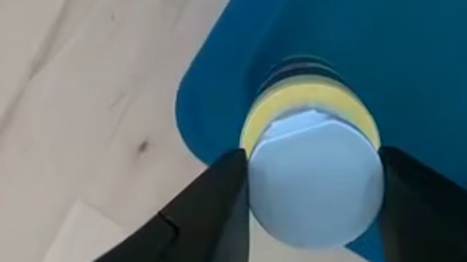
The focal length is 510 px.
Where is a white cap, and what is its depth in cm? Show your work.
Position in the image: (314, 158)
Endpoints: (316, 109), (316, 247)
Span in the image = 247 - 109 = 138 px
True span ≈ 2.6 cm
Depth = focal length * true span / span in the image = 510 * 2.6 / 138 = 9.6 cm
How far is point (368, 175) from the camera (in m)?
0.093
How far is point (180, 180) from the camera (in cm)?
21.6
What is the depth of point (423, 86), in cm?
20.7
